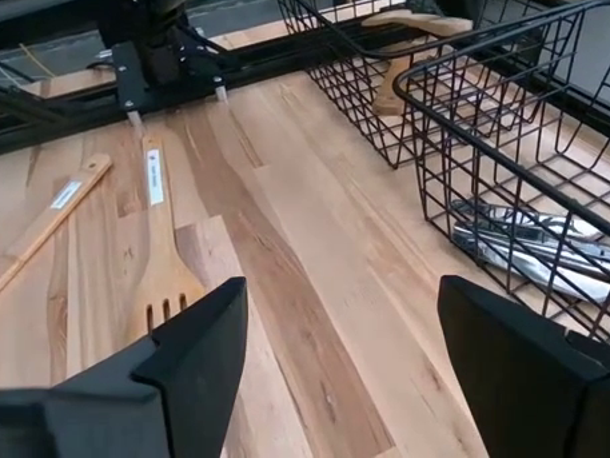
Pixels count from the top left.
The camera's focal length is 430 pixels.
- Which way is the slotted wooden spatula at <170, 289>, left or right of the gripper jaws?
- Left, as far as I can tell.
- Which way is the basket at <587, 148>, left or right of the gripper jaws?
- Right, as far as I can tell.
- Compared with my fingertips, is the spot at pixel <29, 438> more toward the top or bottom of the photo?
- The spot at pixel <29, 438> is closer to the bottom edge than the fingertips.
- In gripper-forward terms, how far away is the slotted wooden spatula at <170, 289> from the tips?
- The slotted wooden spatula at <170, 289>: 18.4 centimetres.
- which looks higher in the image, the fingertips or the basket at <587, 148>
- The basket at <587, 148> is higher in the image.
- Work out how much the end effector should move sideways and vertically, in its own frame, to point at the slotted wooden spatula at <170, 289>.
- It's 11.5 centimetres to the left and 10.5 centimetres down.
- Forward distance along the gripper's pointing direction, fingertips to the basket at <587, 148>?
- 30.1 centimetres from the fingertips.
